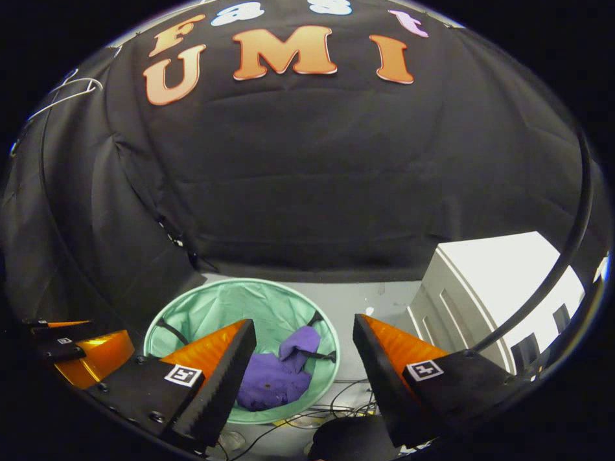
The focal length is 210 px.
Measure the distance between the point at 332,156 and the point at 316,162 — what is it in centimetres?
6.6

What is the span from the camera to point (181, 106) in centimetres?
57.4

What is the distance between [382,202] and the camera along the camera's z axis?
2.697 ft

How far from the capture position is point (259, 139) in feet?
2.246

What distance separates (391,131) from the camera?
2.121ft

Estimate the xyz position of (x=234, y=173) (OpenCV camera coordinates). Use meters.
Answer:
(-0.291, -0.260, 0.767)

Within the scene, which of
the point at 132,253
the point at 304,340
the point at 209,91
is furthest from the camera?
the point at 132,253

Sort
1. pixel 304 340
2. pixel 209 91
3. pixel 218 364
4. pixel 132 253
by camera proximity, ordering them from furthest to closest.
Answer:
pixel 132 253 → pixel 209 91 → pixel 304 340 → pixel 218 364

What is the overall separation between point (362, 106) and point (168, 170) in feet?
2.831

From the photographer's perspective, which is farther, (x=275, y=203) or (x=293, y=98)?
(x=275, y=203)

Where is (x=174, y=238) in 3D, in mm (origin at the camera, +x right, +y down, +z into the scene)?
(-724, 46, 962)

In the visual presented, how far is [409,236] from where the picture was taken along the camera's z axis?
0.915 metres

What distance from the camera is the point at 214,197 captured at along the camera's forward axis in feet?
2.728

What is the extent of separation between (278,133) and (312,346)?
0.741 metres

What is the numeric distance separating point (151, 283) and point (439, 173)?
4.800 ft

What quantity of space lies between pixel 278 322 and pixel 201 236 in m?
0.691

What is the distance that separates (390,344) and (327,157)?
28.75 inches

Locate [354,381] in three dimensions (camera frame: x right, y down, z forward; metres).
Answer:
(0.164, 0.568, 0.503)

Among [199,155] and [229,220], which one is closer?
[199,155]

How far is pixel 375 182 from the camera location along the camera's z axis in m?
0.772

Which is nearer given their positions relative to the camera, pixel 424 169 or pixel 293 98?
pixel 293 98

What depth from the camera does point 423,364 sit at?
0.209 ft

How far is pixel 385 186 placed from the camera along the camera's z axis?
77.9 cm
